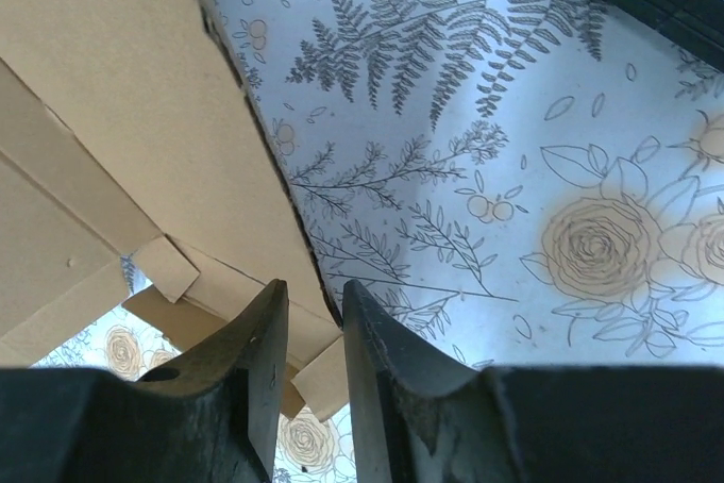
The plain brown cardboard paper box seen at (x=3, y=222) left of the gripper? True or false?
True
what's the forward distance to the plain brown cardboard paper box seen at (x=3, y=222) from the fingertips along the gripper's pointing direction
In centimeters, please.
Something like 5.7 cm.
